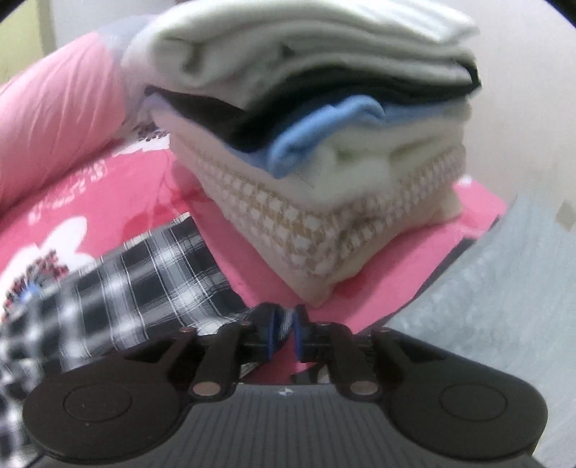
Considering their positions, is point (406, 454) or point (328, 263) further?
point (328, 263)

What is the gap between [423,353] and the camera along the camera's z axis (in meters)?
0.069

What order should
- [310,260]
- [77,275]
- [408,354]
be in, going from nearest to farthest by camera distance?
[408,354], [310,260], [77,275]

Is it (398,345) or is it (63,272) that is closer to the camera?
(398,345)

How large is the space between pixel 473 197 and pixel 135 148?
57.9 cm

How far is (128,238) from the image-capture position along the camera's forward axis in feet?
0.897

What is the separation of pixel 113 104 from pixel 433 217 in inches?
20.86

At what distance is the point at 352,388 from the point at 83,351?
0.236 m

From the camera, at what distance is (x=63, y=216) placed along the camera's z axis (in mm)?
309

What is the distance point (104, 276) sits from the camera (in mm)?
235

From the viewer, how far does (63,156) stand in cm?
33.8

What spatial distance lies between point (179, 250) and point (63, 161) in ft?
1.137

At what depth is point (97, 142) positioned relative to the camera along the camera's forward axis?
1.260ft

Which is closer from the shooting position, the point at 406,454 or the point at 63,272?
the point at 406,454

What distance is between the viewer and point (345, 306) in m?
0.205

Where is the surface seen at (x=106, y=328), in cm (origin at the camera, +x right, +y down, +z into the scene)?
(-16.0, 7.3, 19.3)

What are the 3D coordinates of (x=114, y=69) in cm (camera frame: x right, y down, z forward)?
(-30.6, -31.7, 33.1)

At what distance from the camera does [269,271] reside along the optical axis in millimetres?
238

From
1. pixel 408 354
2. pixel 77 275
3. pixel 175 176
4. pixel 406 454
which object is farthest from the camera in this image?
pixel 175 176

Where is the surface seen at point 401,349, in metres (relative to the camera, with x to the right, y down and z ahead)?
(0.036, 0.032, 0.073)

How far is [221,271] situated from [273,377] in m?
0.109

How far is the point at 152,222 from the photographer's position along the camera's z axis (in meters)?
0.290

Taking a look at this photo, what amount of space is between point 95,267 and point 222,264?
0.152 m
